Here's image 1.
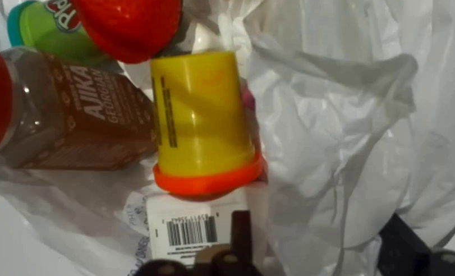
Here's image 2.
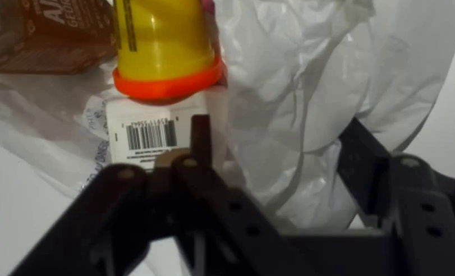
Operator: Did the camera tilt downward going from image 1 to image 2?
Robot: yes
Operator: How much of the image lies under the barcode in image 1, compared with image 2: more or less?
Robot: less
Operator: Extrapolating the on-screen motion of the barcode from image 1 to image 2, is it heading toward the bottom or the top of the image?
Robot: the top
